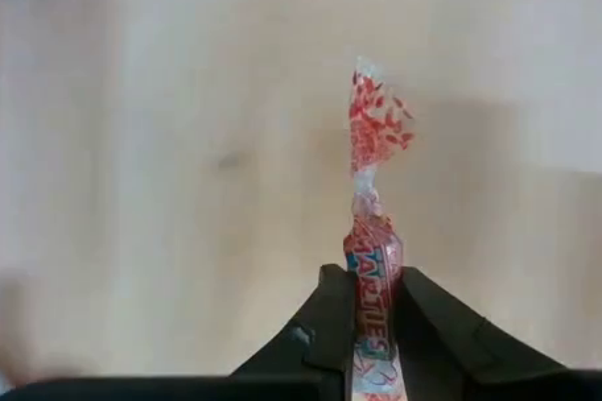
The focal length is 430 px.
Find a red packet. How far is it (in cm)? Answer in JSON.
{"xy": [379, 118], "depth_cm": 9.7}
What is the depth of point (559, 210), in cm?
14.7
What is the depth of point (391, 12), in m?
0.139
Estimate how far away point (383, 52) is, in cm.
14.1
